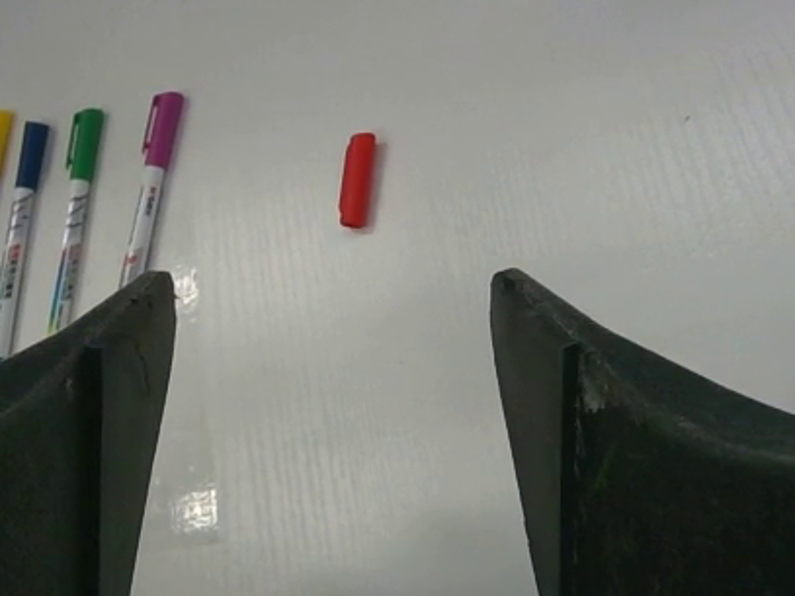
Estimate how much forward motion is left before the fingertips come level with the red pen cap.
Estimated 14.9cm.
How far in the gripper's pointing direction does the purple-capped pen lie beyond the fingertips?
20.7cm or so.
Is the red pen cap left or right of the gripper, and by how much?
Probably 1.2cm to the right.
